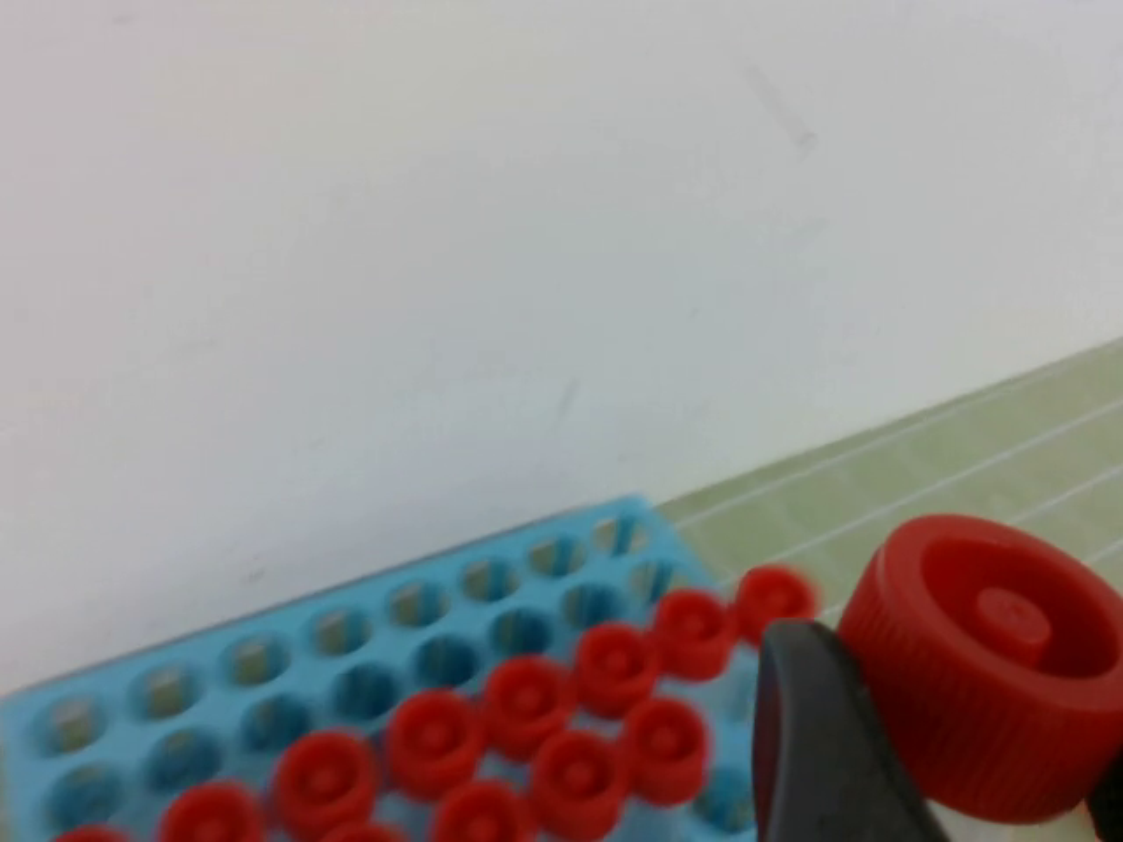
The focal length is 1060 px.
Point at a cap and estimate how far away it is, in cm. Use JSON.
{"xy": [529, 706], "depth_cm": 31.2}
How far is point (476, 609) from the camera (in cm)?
39.0
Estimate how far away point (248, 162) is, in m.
0.312
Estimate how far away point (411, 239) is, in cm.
35.4
